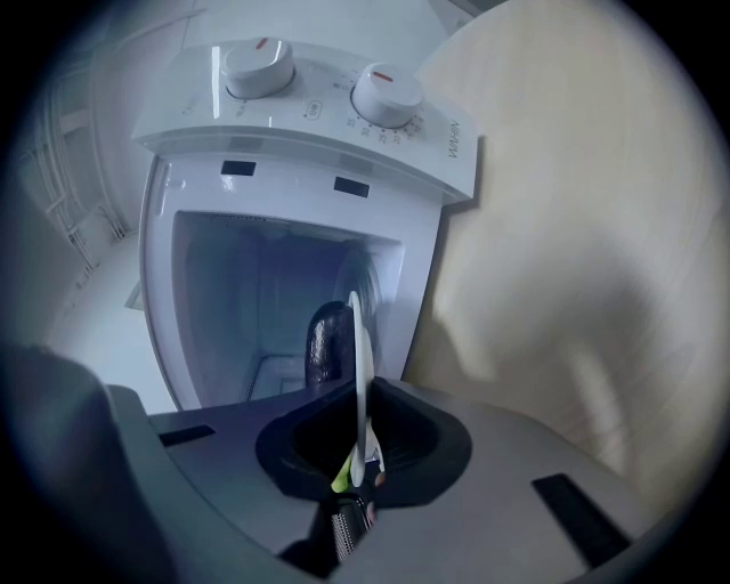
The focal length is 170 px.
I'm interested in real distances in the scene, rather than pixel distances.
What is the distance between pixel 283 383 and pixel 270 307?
0.167m

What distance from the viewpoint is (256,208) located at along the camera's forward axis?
9.6cm

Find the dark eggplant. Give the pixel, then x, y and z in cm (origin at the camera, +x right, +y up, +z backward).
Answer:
(327, 343), at (-3.0, -3.9, -12.6)

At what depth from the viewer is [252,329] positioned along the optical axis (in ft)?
1.035

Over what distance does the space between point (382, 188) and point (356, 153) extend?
3.5 centimetres

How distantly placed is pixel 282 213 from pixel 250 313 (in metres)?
0.282

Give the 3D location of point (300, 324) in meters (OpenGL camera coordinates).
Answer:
(-0.156, -0.075, -0.380)

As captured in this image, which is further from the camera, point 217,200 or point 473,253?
point 473,253

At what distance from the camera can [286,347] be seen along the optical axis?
0.383 meters

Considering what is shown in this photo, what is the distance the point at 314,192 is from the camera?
4.13 inches

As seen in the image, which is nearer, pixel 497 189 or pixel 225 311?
pixel 497 189

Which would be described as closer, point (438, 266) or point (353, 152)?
point (353, 152)

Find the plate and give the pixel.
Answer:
(356, 331)

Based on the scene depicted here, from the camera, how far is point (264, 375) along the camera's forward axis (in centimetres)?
30.8

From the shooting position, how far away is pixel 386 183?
0.369ft

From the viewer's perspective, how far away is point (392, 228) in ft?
0.441

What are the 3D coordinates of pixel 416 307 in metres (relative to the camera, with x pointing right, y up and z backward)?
(0.049, -0.015, -0.167)

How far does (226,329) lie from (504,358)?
0.344 metres

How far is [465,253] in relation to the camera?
141 millimetres
